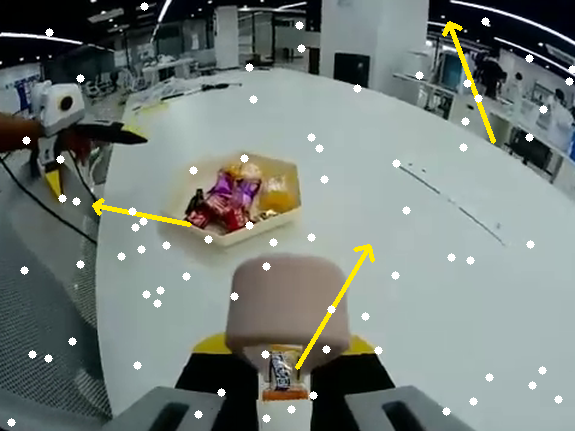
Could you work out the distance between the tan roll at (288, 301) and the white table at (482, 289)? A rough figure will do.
0.33 m
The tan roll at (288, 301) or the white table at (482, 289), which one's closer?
the tan roll
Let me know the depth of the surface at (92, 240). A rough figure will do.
0.34 m
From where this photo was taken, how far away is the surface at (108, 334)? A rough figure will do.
0.21 m
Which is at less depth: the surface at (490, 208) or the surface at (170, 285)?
the surface at (170, 285)
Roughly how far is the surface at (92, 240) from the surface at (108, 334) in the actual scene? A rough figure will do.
0.21 m
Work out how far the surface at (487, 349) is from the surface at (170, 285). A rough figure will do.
0.38 m
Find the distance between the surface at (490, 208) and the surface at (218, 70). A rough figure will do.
6.59 m
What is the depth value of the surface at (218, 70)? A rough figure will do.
5.47 m
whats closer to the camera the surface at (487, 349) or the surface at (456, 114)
the surface at (487, 349)
